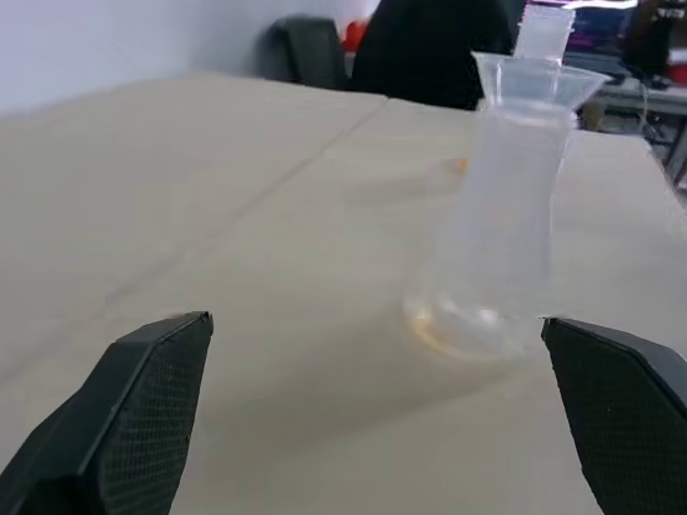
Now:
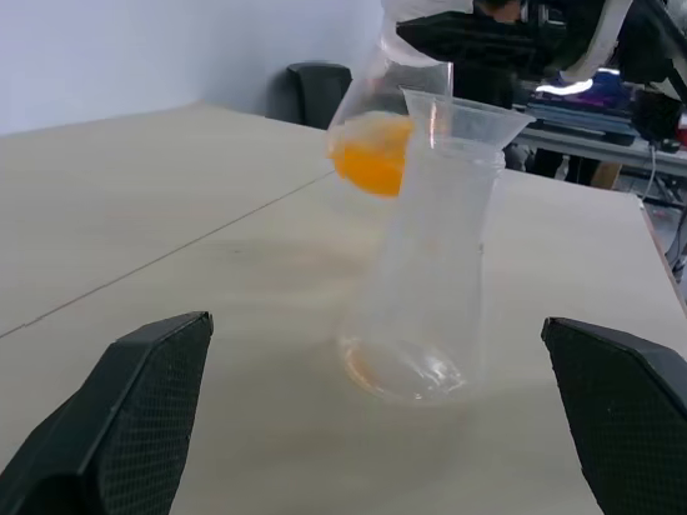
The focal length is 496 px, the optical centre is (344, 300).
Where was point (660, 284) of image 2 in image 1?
[679, 226]
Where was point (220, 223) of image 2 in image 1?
[249, 195]
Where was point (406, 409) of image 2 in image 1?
[481, 366]
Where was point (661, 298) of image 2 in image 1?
[683, 240]
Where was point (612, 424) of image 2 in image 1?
on the gripper
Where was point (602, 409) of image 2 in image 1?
on the gripper
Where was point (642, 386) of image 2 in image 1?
on the gripper
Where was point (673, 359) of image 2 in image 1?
on the gripper
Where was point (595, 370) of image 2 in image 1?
on the gripper
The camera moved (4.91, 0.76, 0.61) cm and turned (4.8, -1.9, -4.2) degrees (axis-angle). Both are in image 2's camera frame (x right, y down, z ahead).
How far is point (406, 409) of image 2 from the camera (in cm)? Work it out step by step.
Same point in image 1: (481, 366)
Lens distortion: small
With the camera's turn undone = (481, 366) rotated by (-4.8, 1.9, 4.2) degrees = (494, 420)
Disparity in x = 494 − 406 = 88 px
Pixels from centre = 494 − 344 = 150 px
Depth = (focal length × move right − pixels from centre × move ahead) / disparity = (496 × 4.91 − 150 × 0.61) / 88 = (2435.36 − 91.5) / 88 = 2343.86 / 88 = 26.6 cm
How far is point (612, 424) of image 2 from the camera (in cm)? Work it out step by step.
Same point in image 1: it moves with the camera, so can't triangulate
Estimated depth ≈ 7.7 cm
